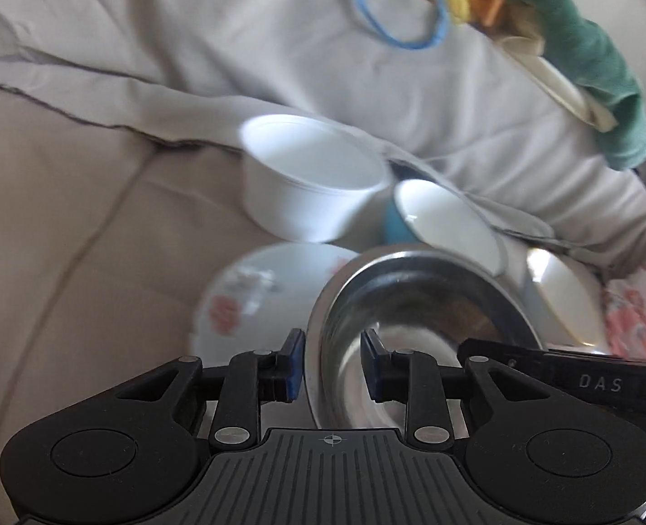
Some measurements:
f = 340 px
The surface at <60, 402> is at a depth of 7 inches.
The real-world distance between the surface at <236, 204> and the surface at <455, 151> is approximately 15 inches.
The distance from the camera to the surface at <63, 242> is 10 inches.
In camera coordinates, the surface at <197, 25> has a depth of 14 inches.
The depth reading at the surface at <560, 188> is 22 inches.
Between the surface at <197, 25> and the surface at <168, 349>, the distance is 16 inches.
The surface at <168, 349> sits 9 inches from the camera.
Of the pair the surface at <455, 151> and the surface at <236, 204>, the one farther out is the surface at <455, 151>.
